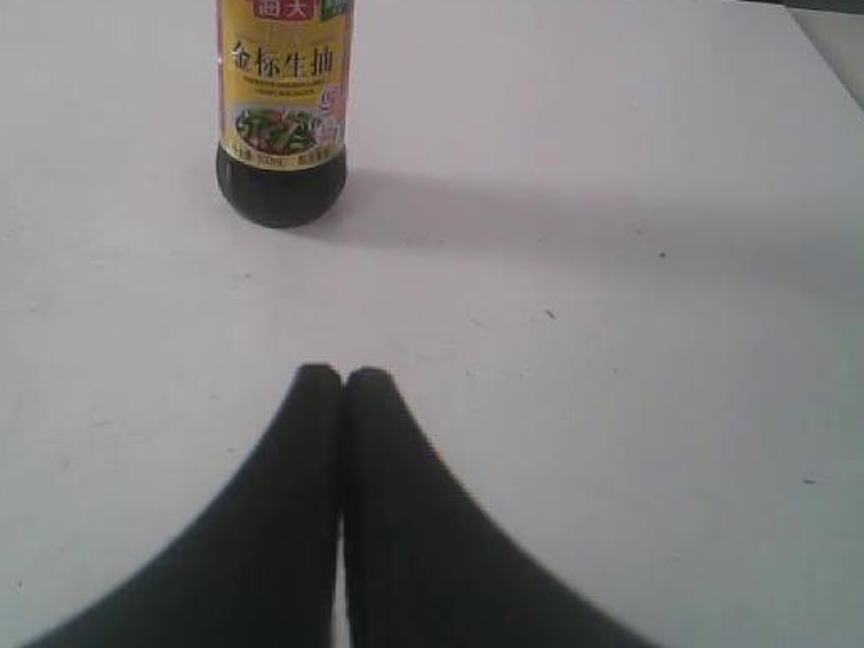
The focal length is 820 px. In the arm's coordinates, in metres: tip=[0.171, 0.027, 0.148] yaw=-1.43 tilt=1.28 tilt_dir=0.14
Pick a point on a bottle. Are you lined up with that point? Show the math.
Bottle: pixel (286, 44)
Going straight down, the gripper lands: below the picture
Offset right in the picture ≈ -0.021 m
Offset up in the picture ≈ 0.235 m
Picture right, in the arm's axes = (cos(yaw), sin(yaw)) = (cos(-1.43), sin(-1.43)) = (0.140, -0.990)
Picture up, in the arm's axes = (-sin(yaw), cos(yaw)) = (0.990, 0.140)
Move = offset right * picture right + offset up * picture up = -0.021 * (0.140, -0.990) + 0.235 * (0.990, 0.140) = (0.230, 0.054) m
Goal = tip + move = (0.171, 0.027) + (0.230, 0.054) = (0.401, 0.081) m
Distance to move = sqrt(0.230^2 + 0.054^2) = 0.236 m
Lined up (within 0.02 m)? 0.236 >= 0.02, so no
